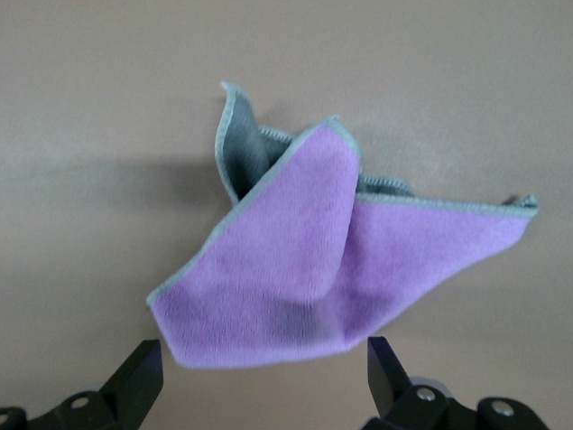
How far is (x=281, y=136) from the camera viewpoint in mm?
224

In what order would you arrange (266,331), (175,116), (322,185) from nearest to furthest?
(322,185) < (266,331) < (175,116)

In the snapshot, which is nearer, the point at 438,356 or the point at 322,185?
the point at 322,185

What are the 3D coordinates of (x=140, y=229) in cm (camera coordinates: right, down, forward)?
(-9.9, 1.0, 23.7)

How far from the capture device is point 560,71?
0.689 ft

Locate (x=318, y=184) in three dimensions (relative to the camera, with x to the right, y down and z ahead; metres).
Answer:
(0.017, -0.016, 0.185)

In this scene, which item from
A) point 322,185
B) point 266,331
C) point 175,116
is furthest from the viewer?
point 175,116

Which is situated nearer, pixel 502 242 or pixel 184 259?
pixel 502 242

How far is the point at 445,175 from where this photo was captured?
8.71 inches

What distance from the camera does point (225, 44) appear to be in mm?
222

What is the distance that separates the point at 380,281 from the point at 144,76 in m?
0.20

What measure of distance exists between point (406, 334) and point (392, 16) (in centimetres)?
20.4

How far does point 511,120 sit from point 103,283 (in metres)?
0.29

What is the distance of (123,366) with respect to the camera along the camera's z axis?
12.4 centimetres

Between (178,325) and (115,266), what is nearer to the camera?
(178,325)

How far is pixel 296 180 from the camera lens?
18.7 cm

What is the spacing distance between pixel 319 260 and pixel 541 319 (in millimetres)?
159

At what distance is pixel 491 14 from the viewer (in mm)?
209

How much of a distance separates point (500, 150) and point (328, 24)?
133 millimetres

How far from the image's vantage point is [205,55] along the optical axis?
0.733ft

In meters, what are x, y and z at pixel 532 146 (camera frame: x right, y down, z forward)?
(0.154, -0.043, 0.216)

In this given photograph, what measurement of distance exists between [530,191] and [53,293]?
32.9 centimetres

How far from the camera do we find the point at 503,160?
0.714 ft
